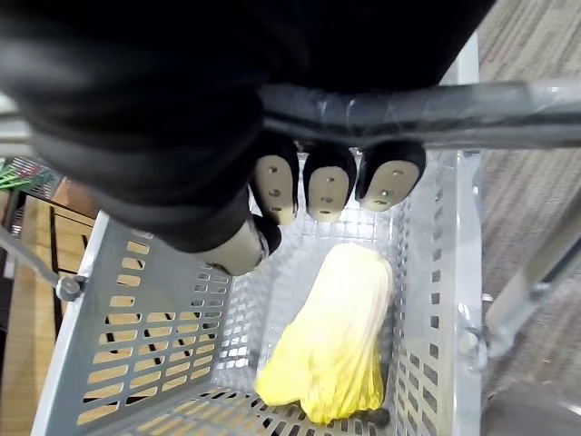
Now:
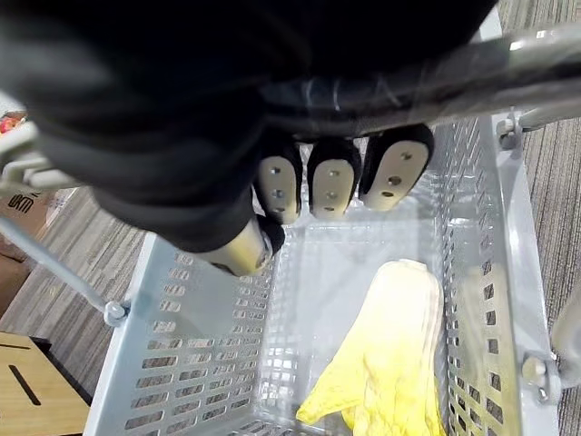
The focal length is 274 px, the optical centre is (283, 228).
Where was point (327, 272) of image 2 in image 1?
hidden
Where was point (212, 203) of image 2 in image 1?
on the gripper
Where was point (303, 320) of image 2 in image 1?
hidden
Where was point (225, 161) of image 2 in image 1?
on the gripper
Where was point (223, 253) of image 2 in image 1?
on the gripper
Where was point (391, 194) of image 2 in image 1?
on the gripper
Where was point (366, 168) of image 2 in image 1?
on the gripper
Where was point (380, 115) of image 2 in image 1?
on the gripper
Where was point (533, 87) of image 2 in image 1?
on the gripper
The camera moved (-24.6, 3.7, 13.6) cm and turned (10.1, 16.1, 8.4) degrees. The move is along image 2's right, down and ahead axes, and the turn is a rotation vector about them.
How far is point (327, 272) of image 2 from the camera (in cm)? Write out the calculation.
In image 1: hidden, so can't triangulate
Depth ≈ 35.2 cm
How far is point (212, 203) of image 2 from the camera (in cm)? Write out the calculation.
In image 1: it moves with the camera, so can't triangulate
Depth ≈ 6.5 cm
